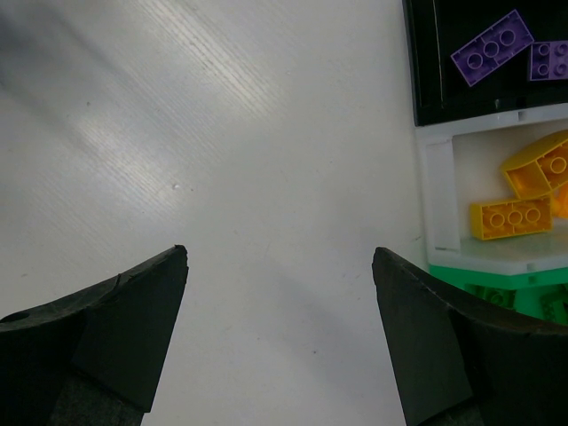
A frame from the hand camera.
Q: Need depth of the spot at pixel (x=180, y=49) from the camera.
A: The camera sees the spot at pixel (x=180, y=49) at a depth of 310 mm.
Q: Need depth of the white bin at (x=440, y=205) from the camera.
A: The camera sees the white bin at (x=440, y=205) at a depth of 292 mm.
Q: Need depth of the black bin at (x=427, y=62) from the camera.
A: The camera sees the black bin at (x=427, y=62) at a depth of 276 mm.
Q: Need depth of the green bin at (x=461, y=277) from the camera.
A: The camera sees the green bin at (x=461, y=277) at a depth of 287 mm.
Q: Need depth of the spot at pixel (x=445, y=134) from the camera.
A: The camera sees the spot at pixel (x=445, y=134) at a depth of 275 mm.
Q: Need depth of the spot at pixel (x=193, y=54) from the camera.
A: The camera sees the spot at pixel (x=193, y=54) at a depth of 310 mm.
